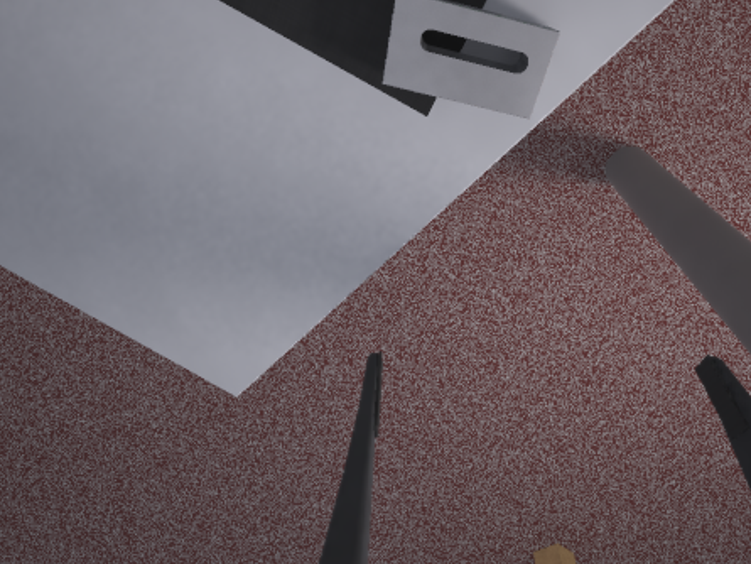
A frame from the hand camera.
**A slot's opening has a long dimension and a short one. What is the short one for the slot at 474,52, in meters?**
0.013

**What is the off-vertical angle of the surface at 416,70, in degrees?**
90

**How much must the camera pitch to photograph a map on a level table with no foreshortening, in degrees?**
35

